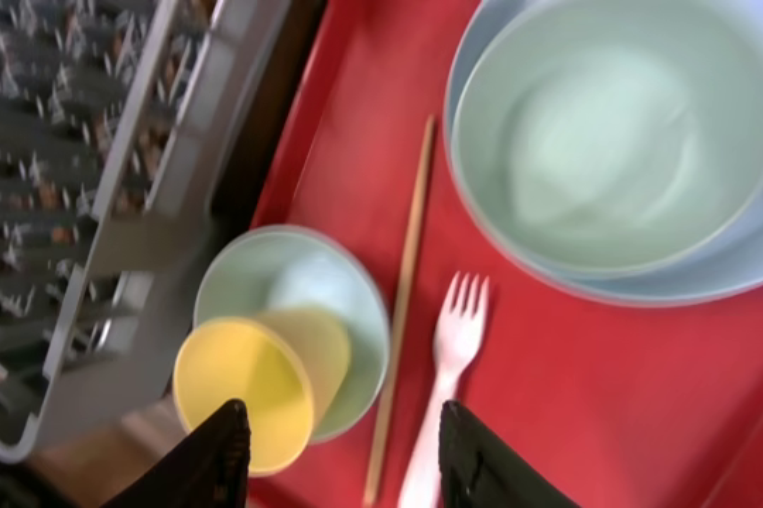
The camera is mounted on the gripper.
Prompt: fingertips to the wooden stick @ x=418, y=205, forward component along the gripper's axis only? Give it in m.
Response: 0.179 meters

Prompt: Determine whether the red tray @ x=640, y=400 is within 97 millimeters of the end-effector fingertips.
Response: no

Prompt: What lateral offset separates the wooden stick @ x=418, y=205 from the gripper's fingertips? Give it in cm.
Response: right by 4.2 centimeters

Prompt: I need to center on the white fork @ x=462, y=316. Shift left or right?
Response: right

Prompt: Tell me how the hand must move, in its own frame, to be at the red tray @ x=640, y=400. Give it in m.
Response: right by 0.153 meters, down by 0.096 meters, forward by 0.112 meters

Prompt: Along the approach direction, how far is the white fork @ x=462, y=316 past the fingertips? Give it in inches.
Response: 5.9 inches

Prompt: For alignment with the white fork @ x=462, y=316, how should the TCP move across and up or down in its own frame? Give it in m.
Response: right by 0.067 meters, down by 0.070 meters

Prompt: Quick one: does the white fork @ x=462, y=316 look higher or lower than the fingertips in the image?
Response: higher

